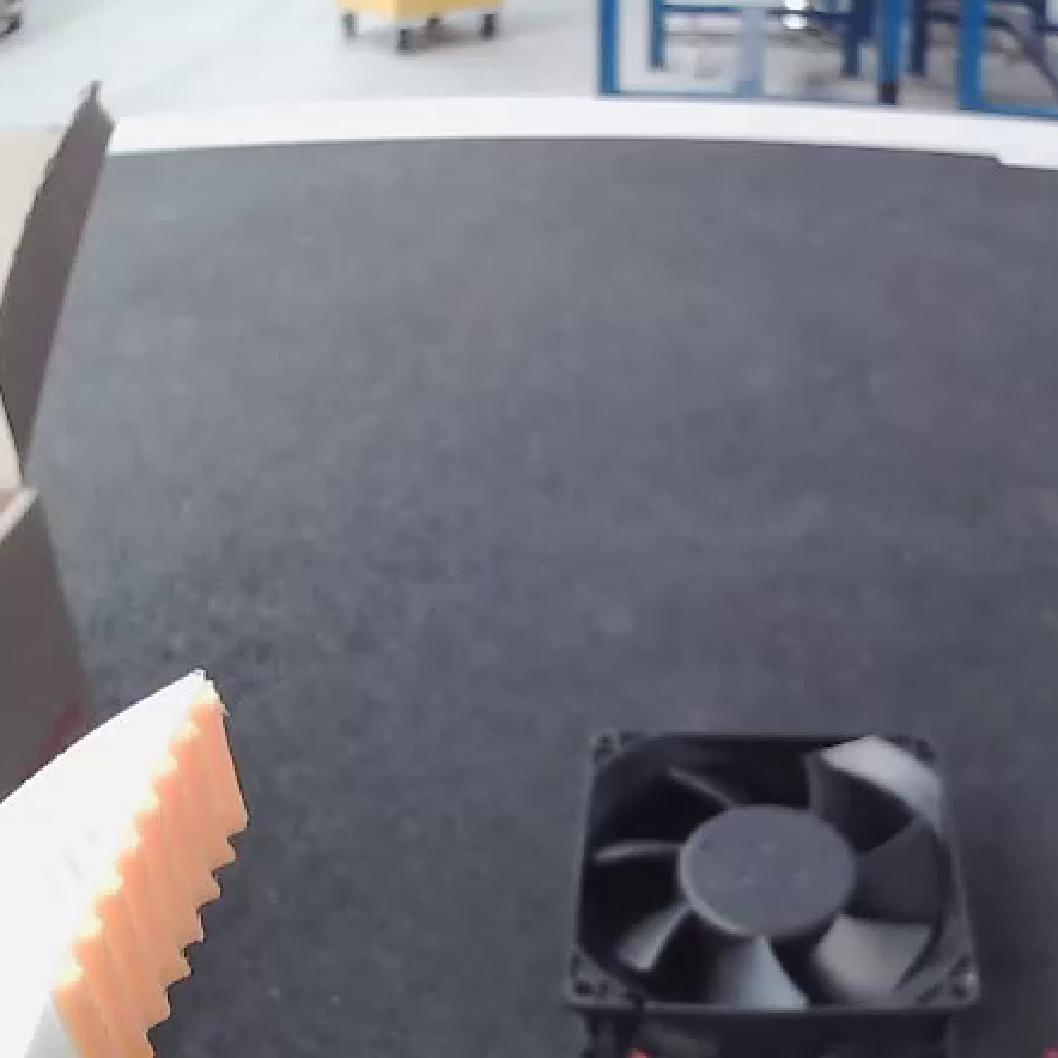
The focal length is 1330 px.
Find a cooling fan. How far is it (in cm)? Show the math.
Location: (771, 901)
Edge pixels: (580, 895), (963, 895)
Size in pixels = 963 − 580 = 383 px
True size ≈ 9.1 cm
Distance from the camera = focal length × true size / size in pixels = 1330 × 9.1 / 383 = 31.6 cm
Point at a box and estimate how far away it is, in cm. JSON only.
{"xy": [5, 197], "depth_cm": 36.1}
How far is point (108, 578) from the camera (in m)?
0.45
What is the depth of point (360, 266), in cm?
71.7
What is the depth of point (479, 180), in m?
0.85
